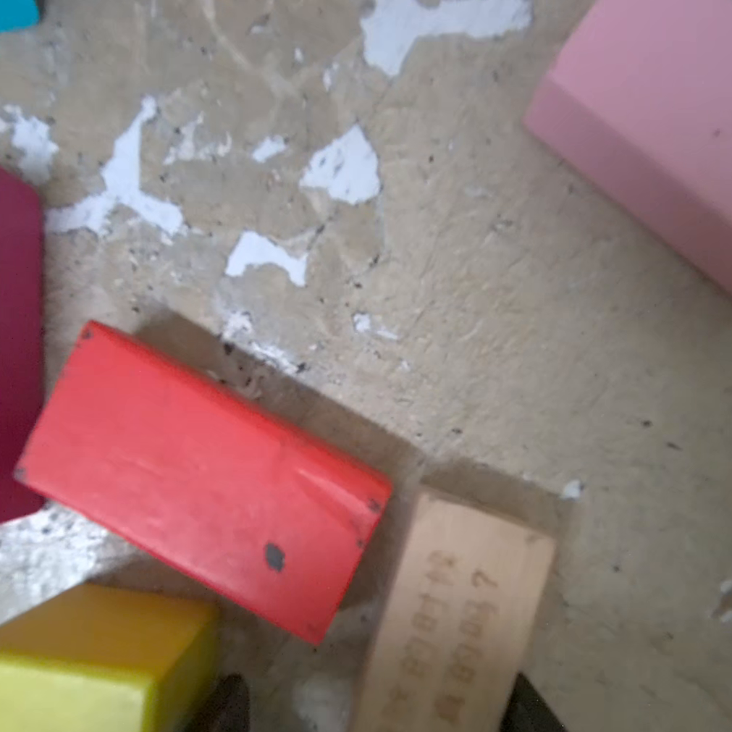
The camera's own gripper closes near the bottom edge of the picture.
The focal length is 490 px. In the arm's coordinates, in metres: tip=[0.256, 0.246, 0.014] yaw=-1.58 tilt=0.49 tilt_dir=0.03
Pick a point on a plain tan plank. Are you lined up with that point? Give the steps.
Plain tan plank: pixel (452, 638)
Spot straight below the gripper: (365, 705)
Error right in the picture: about 0.015 m
Error up in the picture: about 0.015 m
Picture right, in the arm's axes = (cos(yaw), sin(yaw)) = (cos(-1.58), sin(-1.58)) = (-0.009, -1.000)
Picture up, in the arm's axes = (-sin(yaw), cos(yaw)) = (1.000, -0.009)
Move = error right * picture right + error up * picture up = 0.015 * (-0.009, -1.000) + 0.015 * (1.000, -0.009) = (0.015, -0.015) m
Goal = tip + move = (0.256, 0.246) + (0.015, -0.015) = (0.271, 0.231) m
Length of the move = sqrt(0.015^2 + (-0.015)^2) = 0.021 m
Lined up (within 0.02 m)? 0.021 >= 0.02, so no
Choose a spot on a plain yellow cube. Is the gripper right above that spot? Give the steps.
Plain yellow cube: pixel (80, 686)
Spot straight below the gripper: (365, 705)
Error right in the picture: about -0.040 m
Error up in the picture: about 0.015 m
Picture right, in the arm's axes = (cos(yaw), sin(yaw)) = (cos(-1.58), sin(-1.58)) = (-0.009, -1.000)
Picture up, in the arm's axes = (-sin(yaw), cos(yaw)) = (1.000, -0.009)
Move = error right * picture right + error up * picture up = -0.040 * (-0.009, -1.000) + 0.015 * (1.000, -0.009) = (0.015, 0.040) m
Goal = tip + move = (0.256, 0.246) + (0.015, 0.040) = (0.271, 0.286) m
Length of the move = sqrt(0.015^2 + 0.040^2) = 0.043 m
Lined up (within 0.02 m)? 0.043 >= 0.02, so no
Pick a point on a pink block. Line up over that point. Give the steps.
Pink block: pixel (683, 104)
Spot straight below the gripper: (365, 705)
Error right in the picture: about 0.053 m
Error up in the picture: about 0.100 m
Picture right, in the arm's axes = (cos(yaw), sin(yaw)) = (cos(-1.58), sin(-1.58)) = (-0.009, -1.000)
Picture up, in the arm's axes = (-sin(yaw), cos(yaw)) = (1.000, -0.009)
Move = error right * picture right + error up * picture up = 0.053 * (-0.009, -1.000) + 0.100 * (1.000, -0.009) = (0.100, -0.054) m
Goal = tip + move = (0.256, 0.246) + (0.100, -0.054) = (0.356, 0.192) m
Length of the move = sqrt(0.100^2 + (-0.054)^2) = 0.114 m
Lined up before moving (within 0.02 m)? 0.114 >= 0.02, so no
